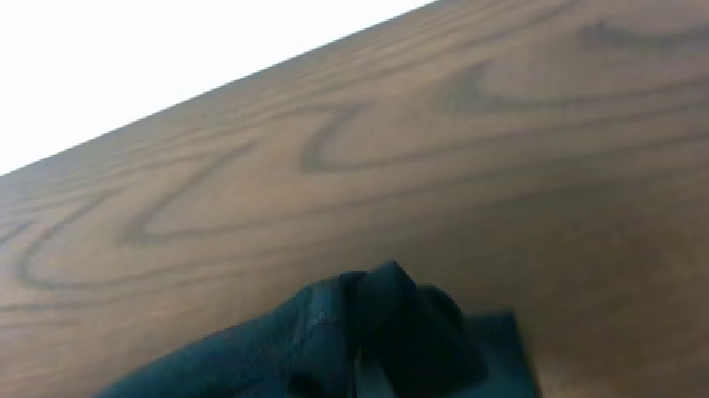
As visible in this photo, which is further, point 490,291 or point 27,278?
point 27,278

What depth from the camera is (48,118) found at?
14.27 inches

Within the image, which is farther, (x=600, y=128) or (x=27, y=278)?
(x=27, y=278)

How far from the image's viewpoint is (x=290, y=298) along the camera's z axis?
0.822 ft

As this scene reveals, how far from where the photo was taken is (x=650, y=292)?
19.1 centimetres

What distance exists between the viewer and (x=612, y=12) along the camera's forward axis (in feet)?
0.84

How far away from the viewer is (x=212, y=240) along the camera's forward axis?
29.0 cm

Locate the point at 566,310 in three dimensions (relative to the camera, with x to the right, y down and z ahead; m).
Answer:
(0.086, 0.046, 0.199)

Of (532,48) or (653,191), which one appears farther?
(532,48)

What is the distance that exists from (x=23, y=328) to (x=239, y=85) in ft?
0.74

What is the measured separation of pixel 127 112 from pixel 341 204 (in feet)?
0.68

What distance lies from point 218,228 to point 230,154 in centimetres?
5.4

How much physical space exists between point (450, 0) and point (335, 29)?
7.5 centimetres

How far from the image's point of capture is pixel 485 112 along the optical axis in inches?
10.15

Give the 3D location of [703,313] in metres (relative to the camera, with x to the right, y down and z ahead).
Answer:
(0.129, 0.042, 0.181)

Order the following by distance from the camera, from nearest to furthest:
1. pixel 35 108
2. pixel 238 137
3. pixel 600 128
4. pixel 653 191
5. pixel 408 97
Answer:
1. pixel 653 191
2. pixel 600 128
3. pixel 408 97
4. pixel 238 137
5. pixel 35 108

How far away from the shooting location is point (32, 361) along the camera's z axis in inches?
11.91

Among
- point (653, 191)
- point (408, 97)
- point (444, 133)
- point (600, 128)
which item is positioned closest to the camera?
point (653, 191)

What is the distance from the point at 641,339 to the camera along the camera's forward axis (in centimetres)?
18.5

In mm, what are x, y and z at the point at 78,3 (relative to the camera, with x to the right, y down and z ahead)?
(-165, -117, 283)

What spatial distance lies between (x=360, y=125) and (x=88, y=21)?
0.596 ft

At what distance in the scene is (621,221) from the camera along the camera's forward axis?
0.21 m

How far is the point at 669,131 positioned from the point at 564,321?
9.7 centimetres
